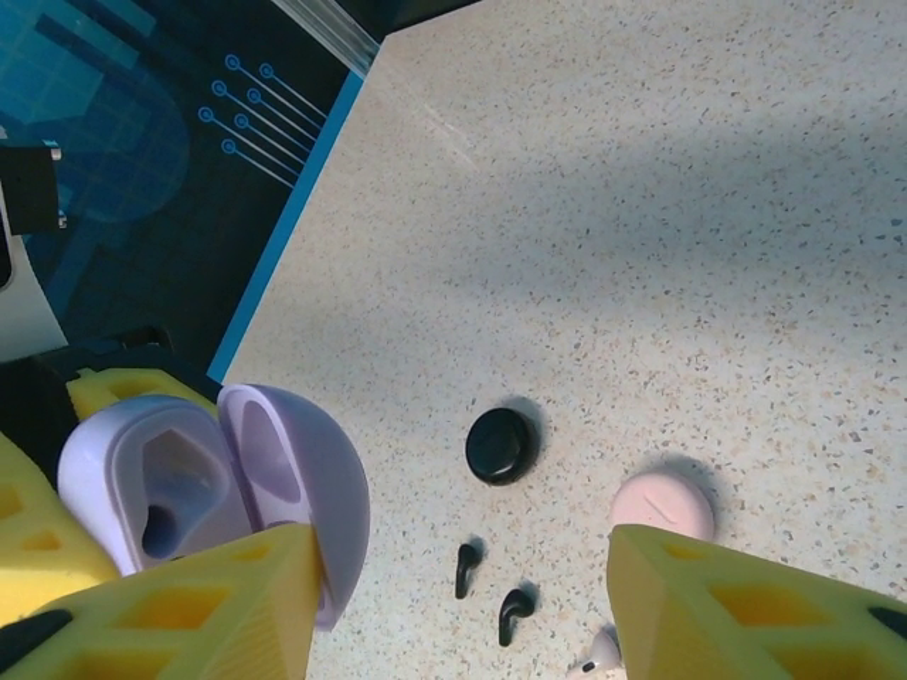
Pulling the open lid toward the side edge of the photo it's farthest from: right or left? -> right
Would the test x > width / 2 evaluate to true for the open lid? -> no
